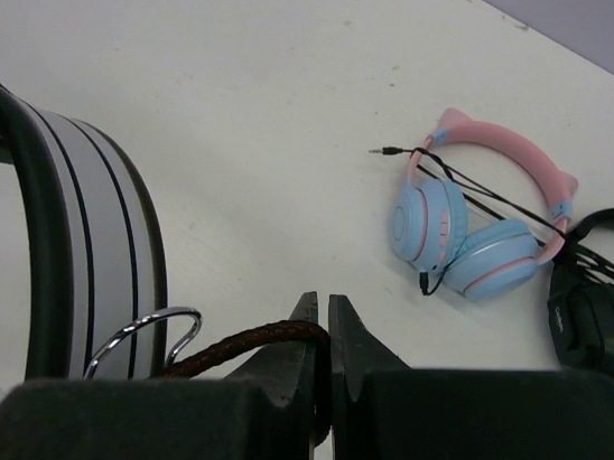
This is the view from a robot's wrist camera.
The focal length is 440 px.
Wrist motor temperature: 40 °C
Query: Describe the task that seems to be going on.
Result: The gripper may be about to pick up or move items on the white surface, though the exact task isn't clear.
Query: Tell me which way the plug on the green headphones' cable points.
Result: The headphones are pink and blue rather than green, and their cable's plug points to the left.
Query: Taking depth into account, what's the distance between the point at (607, 177) and the point at (107, 44)? Reply in plain English.
Result: I get 23.6 in.
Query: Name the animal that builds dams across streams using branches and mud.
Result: The beaver.
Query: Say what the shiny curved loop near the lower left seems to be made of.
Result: It seems to be made of metal wire.
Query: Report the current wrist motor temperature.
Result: The wrist motor temperature is 40 °C.
